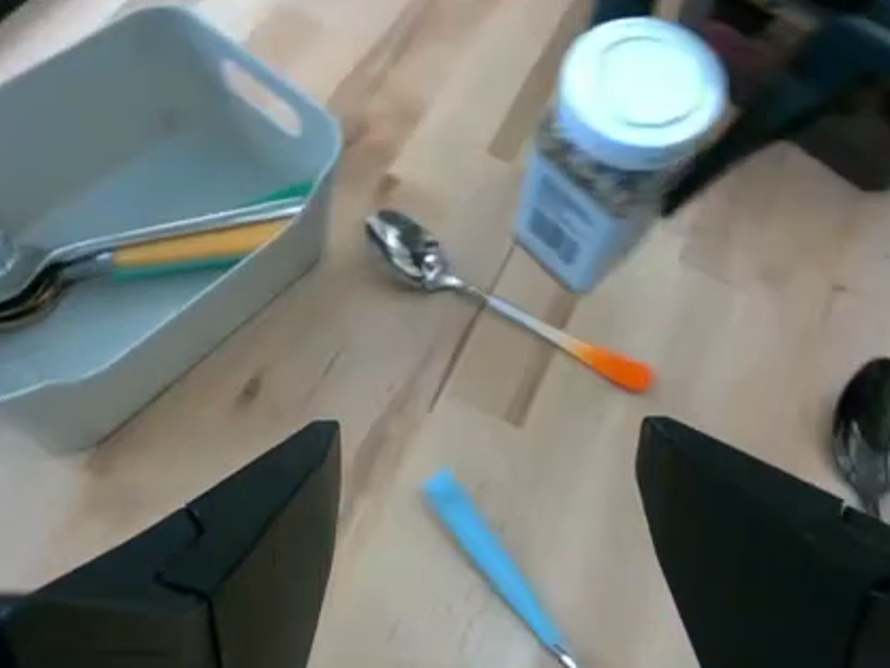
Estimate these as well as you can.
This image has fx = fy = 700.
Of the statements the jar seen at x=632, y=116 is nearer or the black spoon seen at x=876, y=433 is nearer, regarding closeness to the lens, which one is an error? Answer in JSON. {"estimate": "the black spoon is nearer"}
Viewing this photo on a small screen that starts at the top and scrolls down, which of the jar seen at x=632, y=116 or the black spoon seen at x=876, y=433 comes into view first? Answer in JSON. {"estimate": "the jar"}
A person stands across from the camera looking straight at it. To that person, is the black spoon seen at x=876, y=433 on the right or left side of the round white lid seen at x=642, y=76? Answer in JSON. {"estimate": "left"}
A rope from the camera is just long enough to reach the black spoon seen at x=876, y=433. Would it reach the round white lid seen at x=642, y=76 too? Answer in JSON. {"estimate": "yes"}
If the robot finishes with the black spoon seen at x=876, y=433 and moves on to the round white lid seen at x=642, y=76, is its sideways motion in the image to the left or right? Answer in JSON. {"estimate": "left"}
